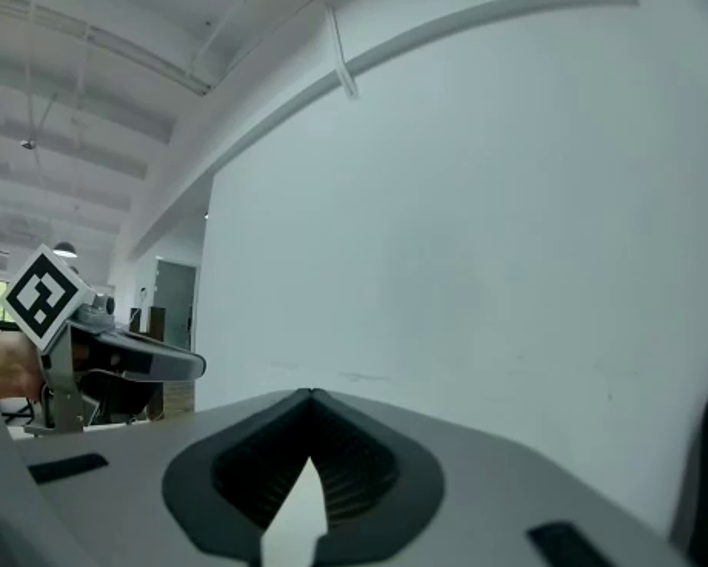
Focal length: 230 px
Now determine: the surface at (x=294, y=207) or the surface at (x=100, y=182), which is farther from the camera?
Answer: surface at (x=100, y=182)
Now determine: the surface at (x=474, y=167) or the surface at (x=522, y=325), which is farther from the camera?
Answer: surface at (x=474, y=167)
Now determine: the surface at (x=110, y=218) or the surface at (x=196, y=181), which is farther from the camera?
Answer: surface at (x=110, y=218)
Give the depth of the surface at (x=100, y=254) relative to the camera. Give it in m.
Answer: 3.44
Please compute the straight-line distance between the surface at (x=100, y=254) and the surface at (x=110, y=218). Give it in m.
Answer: 1.04
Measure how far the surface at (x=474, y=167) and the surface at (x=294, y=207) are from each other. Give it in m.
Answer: 0.57
